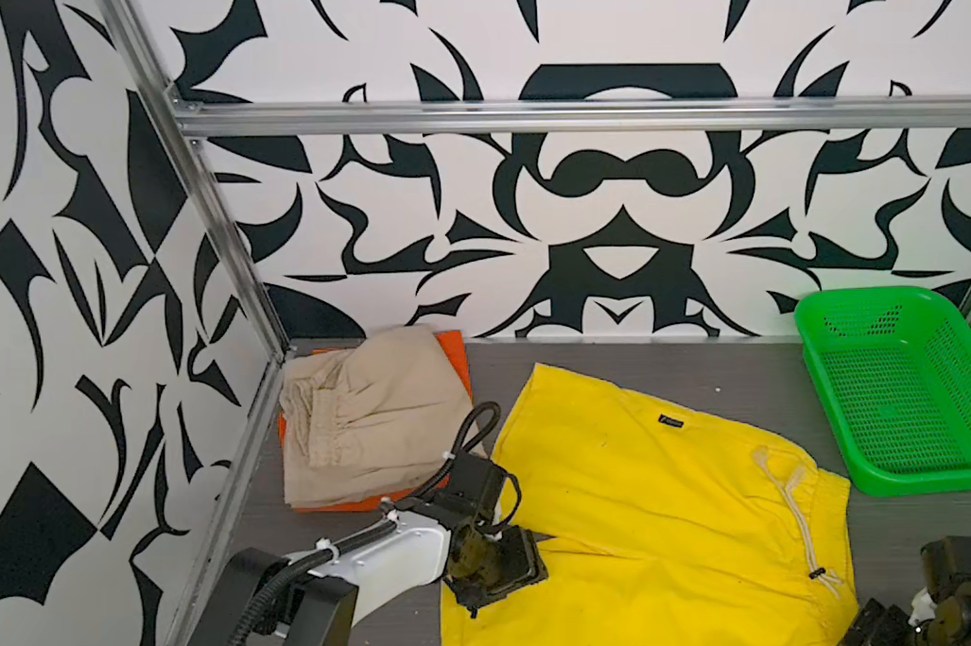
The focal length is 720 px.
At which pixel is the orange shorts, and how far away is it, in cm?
(453, 340), 124.2 cm
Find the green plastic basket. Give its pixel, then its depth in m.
(910, 398), 1.162 m
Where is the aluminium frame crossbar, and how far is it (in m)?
(464, 114), 0.971 m
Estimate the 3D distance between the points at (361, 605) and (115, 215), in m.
0.646
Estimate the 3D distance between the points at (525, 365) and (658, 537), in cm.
39.2
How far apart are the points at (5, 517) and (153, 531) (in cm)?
25.6
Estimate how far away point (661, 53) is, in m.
0.910
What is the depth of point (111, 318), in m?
0.855
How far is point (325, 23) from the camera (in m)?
0.881
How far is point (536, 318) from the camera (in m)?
1.255
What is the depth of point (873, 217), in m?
1.116
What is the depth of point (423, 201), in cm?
107.9
